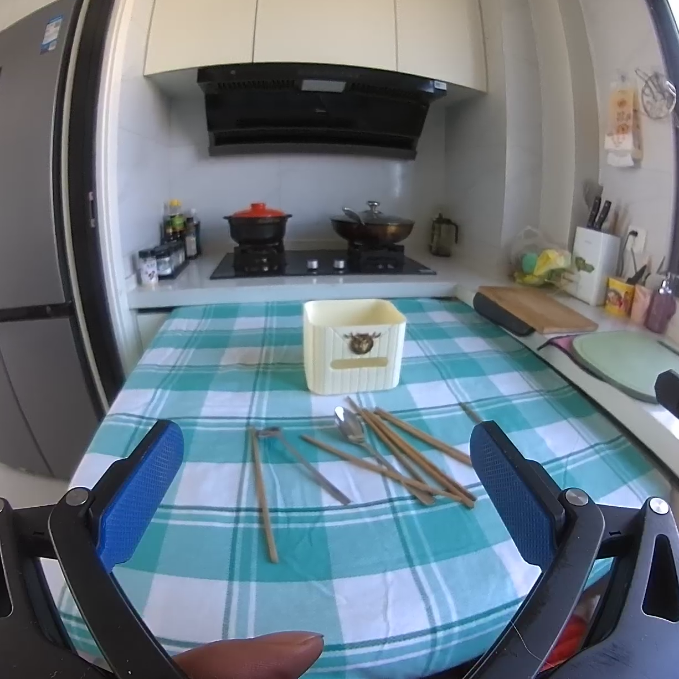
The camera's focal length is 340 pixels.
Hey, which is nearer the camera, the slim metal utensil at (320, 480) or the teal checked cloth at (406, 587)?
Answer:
the teal checked cloth
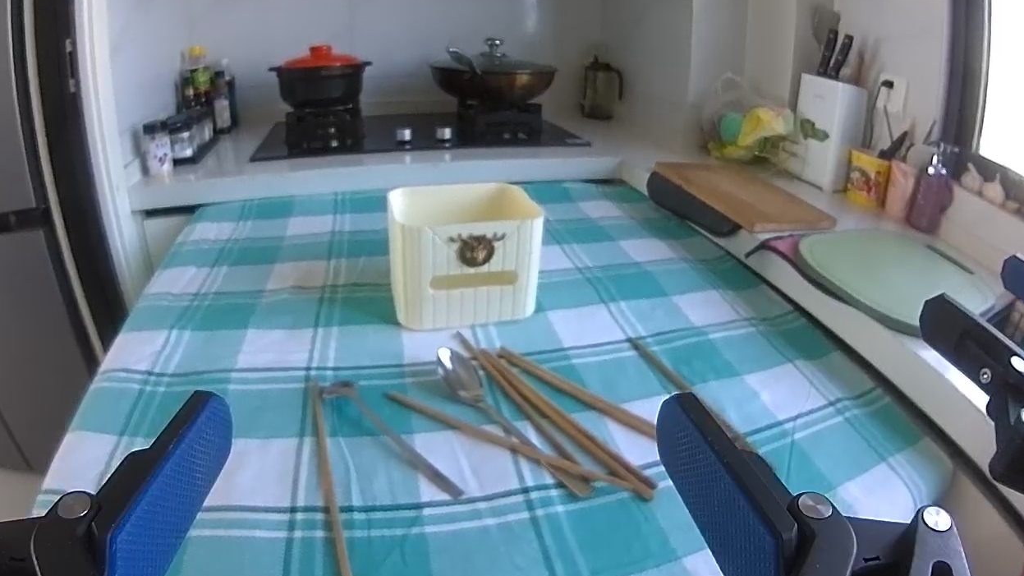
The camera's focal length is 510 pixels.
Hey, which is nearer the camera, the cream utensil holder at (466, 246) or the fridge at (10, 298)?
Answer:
the cream utensil holder
